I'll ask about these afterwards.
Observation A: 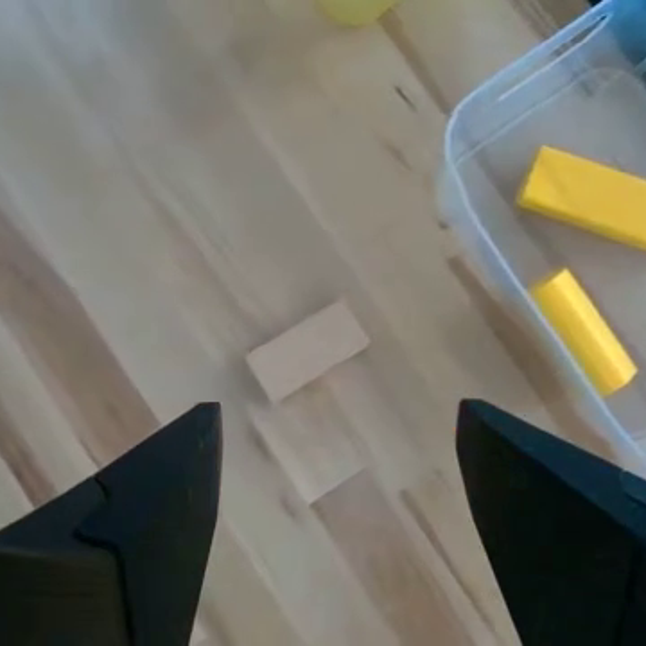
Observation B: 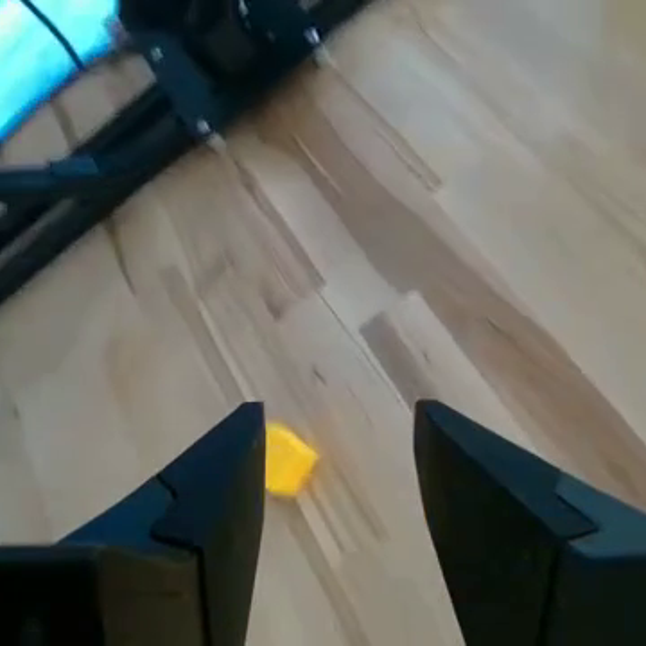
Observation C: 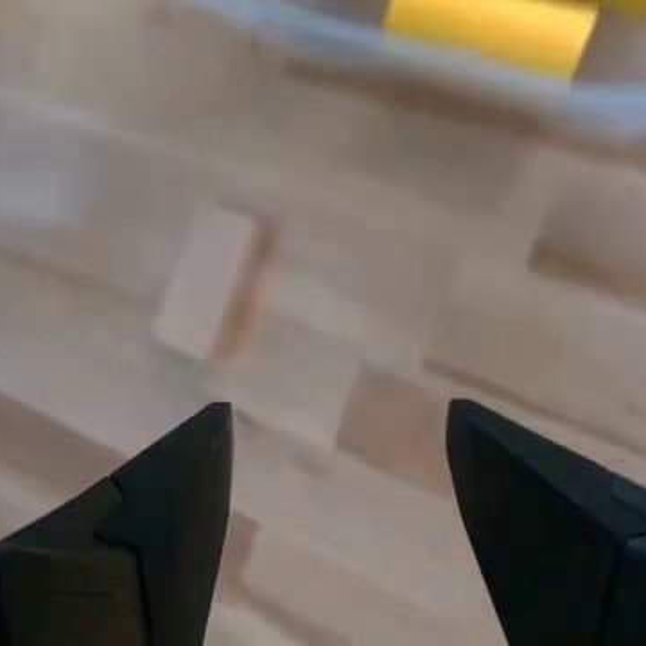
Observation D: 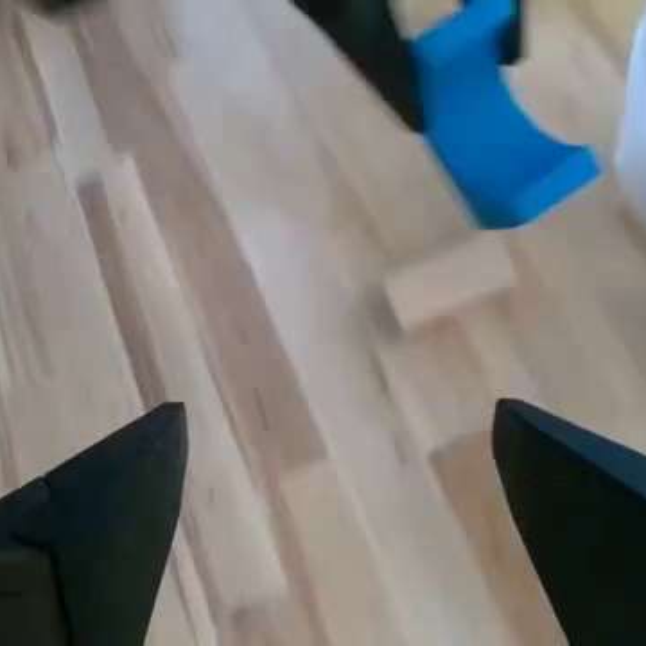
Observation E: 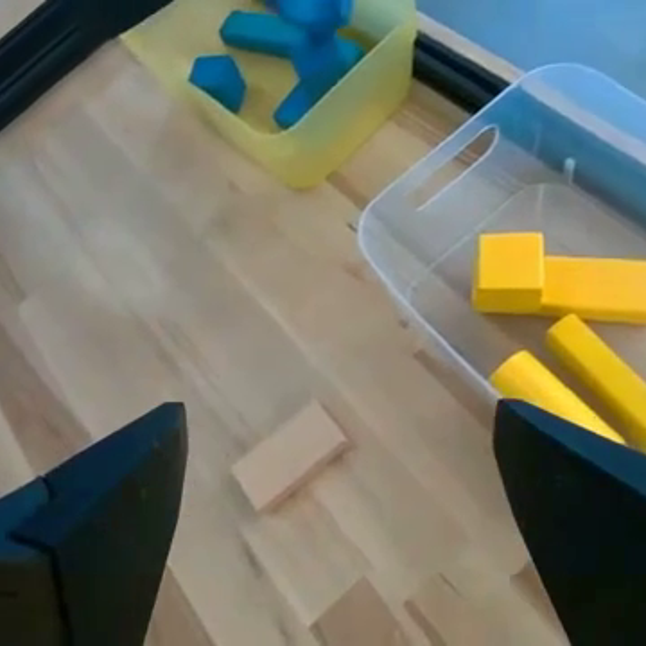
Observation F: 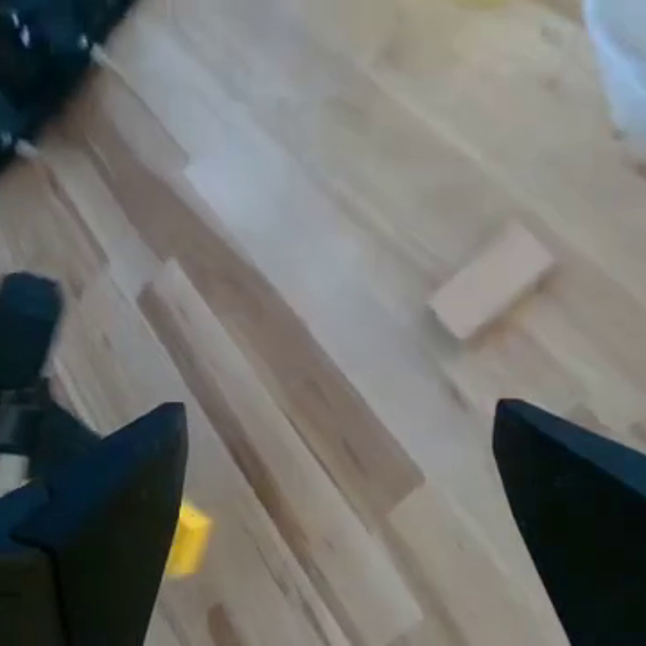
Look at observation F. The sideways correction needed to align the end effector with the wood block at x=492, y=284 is 9.2 centimetres to the right.
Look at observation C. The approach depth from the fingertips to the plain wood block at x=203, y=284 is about 13.1 centimetres.
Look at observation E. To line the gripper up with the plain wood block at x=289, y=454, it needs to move 1.1 centimetres to the left.
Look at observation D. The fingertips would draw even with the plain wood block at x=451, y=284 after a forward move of 18.2 centimetres.
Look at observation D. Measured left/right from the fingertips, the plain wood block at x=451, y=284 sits 6.9 centimetres to the right.
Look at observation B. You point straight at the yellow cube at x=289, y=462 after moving 1.1 centimetres to the left and 13.7 centimetres down.
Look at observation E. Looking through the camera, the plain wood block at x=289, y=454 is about 31.4 centimetres away.
